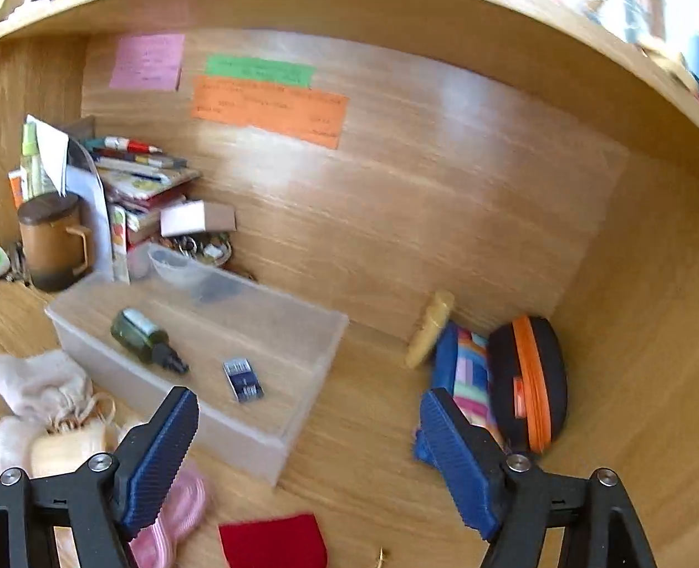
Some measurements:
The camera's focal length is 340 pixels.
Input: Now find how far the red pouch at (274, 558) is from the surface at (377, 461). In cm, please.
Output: About 13.9cm.
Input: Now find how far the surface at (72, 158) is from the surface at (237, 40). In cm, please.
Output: About 25.1cm.
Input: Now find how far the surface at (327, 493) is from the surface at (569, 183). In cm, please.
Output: About 39.3cm.
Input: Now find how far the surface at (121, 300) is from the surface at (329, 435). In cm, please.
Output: About 30.3cm.
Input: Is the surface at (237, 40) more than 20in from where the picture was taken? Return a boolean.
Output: False
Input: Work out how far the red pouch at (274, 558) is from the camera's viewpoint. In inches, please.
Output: The camera is 6.9in from the red pouch at (274, 558).
